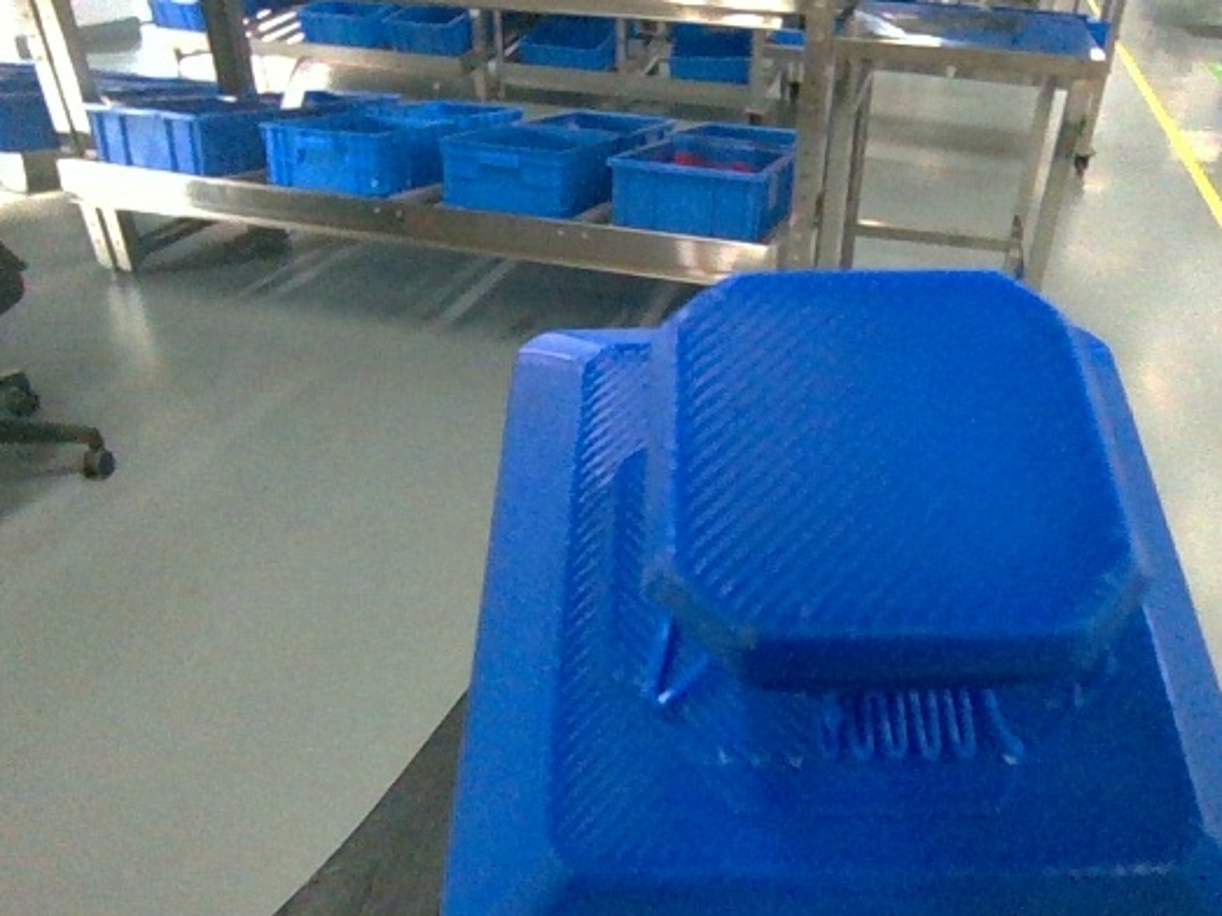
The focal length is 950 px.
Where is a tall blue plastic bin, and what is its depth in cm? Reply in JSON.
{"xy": [839, 512], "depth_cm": 6.2}
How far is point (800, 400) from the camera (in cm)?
6.7
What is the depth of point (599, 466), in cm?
7.2
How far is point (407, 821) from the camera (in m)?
0.071
